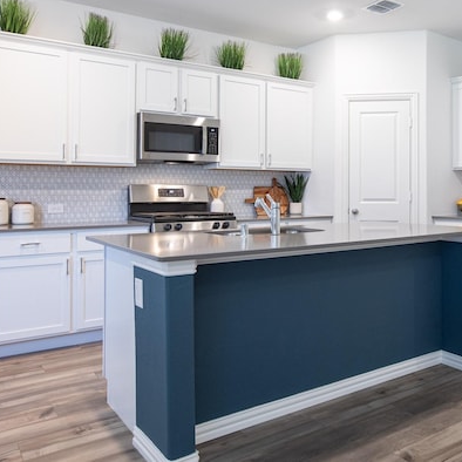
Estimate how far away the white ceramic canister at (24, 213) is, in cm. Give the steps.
Endpoints: (11, 213), (35, 213)
Physical size ≈ 17.8 cm
Apparent size = 35 − 11 = 24 px
Focal length ≈ 510 px
Distance from the camera = focal length × physical size / apparent size = 510 × 17.8 / 24 = 378.2 cm
